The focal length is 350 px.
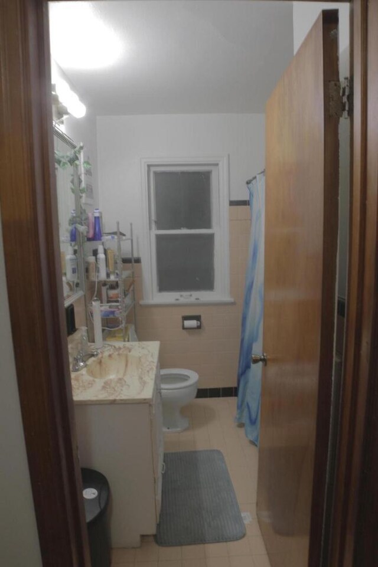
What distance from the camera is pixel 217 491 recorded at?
2012 mm

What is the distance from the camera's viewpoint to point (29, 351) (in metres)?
0.76

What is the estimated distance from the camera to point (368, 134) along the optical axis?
0.76 m

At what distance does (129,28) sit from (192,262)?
5.90 feet

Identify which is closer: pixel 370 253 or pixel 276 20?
pixel 370 253

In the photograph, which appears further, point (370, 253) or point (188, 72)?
point (188, 72)

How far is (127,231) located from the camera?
9.46ft

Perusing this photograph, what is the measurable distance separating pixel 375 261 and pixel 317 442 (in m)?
0.56

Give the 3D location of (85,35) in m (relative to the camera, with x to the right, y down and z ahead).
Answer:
(-0.48, -1.15, 1.61)

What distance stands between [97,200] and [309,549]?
246cm

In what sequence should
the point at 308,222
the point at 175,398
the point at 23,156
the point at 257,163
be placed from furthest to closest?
the point at 257,163
the point at 175,398
the point at 308,222
the point at 23,156

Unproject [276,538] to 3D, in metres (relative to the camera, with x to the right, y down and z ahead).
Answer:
(0.36, 1.04, 1.42)

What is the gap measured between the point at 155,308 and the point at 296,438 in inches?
76.1

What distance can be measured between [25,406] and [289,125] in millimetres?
1136

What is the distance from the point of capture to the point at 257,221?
2.43 m

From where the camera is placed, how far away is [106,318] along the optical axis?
2471 mm

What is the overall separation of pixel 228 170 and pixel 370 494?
247cm

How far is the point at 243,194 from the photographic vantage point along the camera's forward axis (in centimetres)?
289

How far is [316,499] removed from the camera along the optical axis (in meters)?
1.01

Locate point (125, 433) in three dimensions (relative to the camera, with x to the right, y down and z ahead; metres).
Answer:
(-0.28, 0.66, 1.53)

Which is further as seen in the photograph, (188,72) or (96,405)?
(188,72)

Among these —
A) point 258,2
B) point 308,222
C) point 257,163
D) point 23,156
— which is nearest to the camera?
point 23,156

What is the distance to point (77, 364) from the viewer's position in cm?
181
